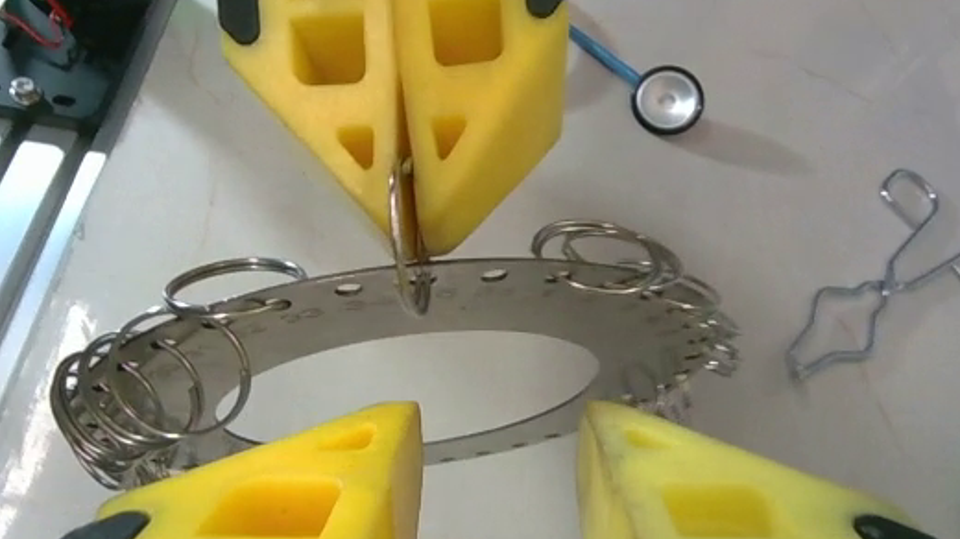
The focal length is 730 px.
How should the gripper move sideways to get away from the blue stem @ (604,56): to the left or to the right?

left

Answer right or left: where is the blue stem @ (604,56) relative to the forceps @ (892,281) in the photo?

left

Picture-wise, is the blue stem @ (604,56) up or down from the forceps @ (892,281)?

up

